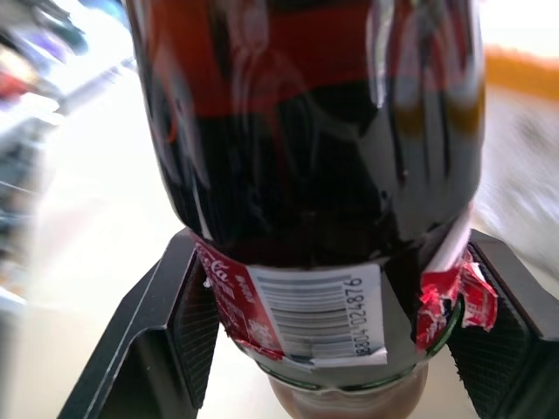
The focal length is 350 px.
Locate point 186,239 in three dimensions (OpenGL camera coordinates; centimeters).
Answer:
(-1.8, -0.6, -7.2)

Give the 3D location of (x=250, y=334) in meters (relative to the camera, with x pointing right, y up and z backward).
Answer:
(-0.004, -0.022, -0.061)

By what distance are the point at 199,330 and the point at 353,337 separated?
2.9cm

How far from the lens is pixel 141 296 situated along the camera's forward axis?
6.1 centimetres

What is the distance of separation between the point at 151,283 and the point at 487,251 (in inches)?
2.53

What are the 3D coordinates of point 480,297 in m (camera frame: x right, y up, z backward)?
(0.036, -0.016, -0.060)

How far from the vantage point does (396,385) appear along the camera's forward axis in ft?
0.223

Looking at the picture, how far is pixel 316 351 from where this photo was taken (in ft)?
0.190

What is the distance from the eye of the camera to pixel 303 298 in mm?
53

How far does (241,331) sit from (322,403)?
0.087 feet

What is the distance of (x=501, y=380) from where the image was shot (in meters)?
0.059

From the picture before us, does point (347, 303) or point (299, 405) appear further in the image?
point (299, 405)

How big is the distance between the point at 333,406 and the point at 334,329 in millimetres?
27

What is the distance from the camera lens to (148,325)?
56mm

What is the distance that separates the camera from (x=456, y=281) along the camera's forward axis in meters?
0.057

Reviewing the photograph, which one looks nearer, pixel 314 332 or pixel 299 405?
pixel 314 332

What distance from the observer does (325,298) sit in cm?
5.3

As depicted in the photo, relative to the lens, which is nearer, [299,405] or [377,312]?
[377,312]

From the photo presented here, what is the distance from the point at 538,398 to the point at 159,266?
0.226 ft

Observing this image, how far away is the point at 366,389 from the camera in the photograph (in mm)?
64

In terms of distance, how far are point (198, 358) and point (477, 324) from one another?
0.052m
